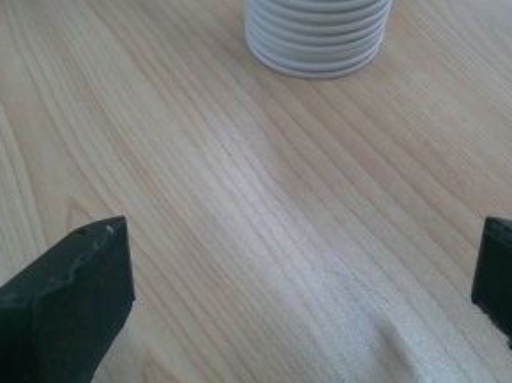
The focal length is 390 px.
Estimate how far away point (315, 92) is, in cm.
18.7
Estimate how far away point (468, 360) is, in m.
0.126
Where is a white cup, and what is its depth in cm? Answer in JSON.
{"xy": [313, 37], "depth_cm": 17.1}
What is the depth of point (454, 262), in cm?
14.3
